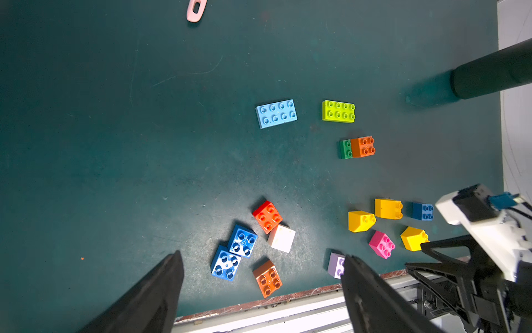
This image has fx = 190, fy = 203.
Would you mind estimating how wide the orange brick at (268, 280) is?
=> 3.2 cm
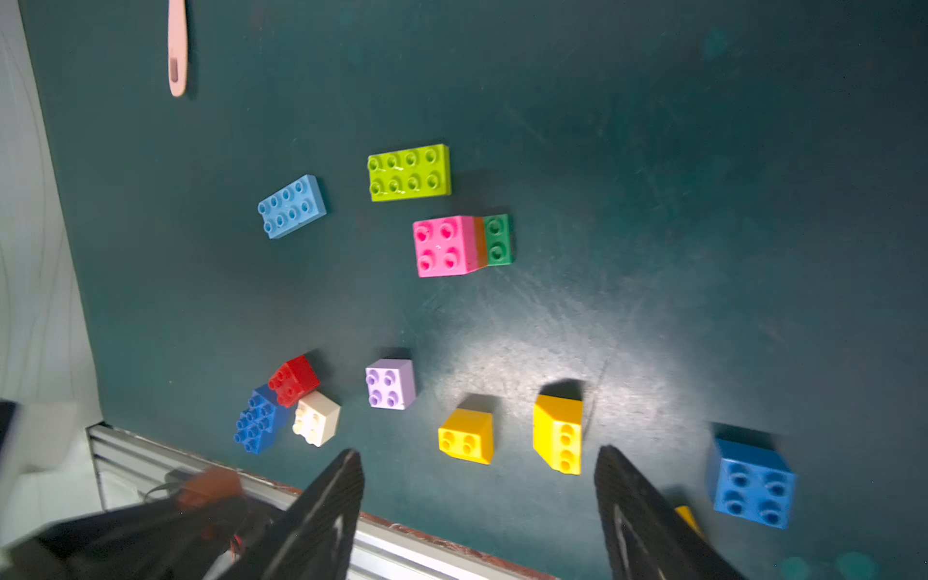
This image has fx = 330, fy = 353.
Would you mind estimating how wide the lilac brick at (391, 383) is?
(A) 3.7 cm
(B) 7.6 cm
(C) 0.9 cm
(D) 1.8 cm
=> (A)
